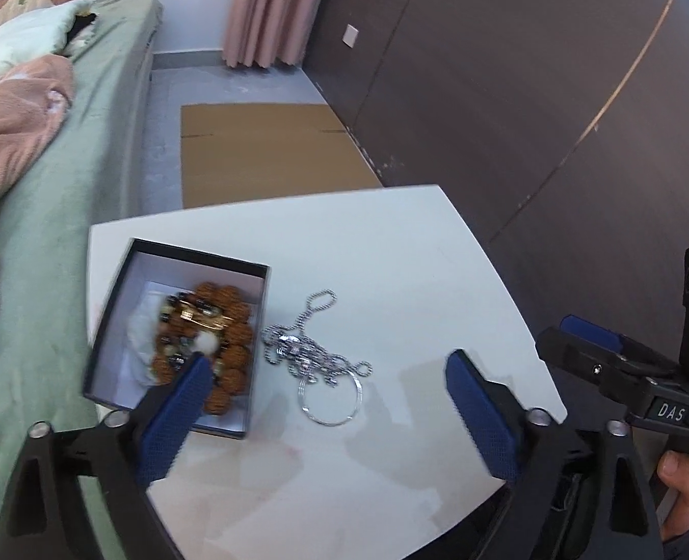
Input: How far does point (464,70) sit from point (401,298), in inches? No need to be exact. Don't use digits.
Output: twenty-nine inches
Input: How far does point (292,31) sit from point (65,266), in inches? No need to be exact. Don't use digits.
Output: sixty-two inches
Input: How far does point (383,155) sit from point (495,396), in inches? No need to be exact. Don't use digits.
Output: forty-four inches
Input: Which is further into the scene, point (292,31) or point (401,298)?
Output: point (292,31)
